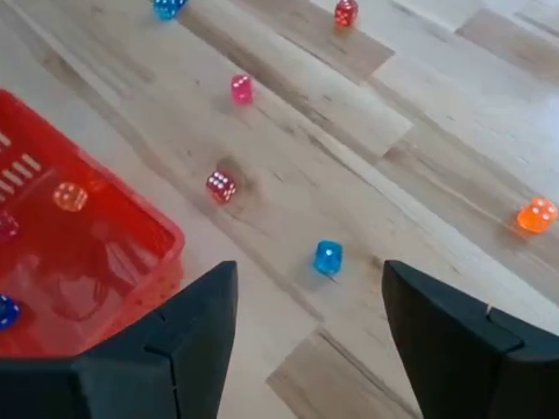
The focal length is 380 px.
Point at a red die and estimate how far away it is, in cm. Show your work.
Position in the image: (221, 186)
Edge pixels: (210, 176), (231, 196)
Size in pixels = √((231 - 210)² + (196 - 176)²) = 29 px
Real size ≈ 1.7 cm
Depth = focal length × real size / size in pixels = 380 × 1.7 / 29 = 22.3 cm
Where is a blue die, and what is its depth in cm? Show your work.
Position in the image: (327, 256)
Edge pixels: (325, 274), (332, 241)
Size in pixels = √((332 - 325)² + (274 - 241)²) = 34 px
Real size ≈ 1.9 cm
Depth = focal length × real size / size in pixels = 380 × 1.9 / 34 = 21.2 cm
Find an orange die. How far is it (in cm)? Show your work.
Position in the image: (537, 215)
Edge pixels: (525, 228), (551, 202)
Size in pixels = √((551 - 525)² + (228 - 202)²) = 37 px
Real size ≈ 1.9 cm
Depth = focal length × real size / size in pixels = 380 × 1.9 / 37 = 19.5 cm
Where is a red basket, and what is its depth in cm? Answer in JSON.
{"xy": [87, 268], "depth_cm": 21.8}
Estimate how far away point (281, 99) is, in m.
0.266
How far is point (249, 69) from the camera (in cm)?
28.1
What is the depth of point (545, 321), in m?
0.192
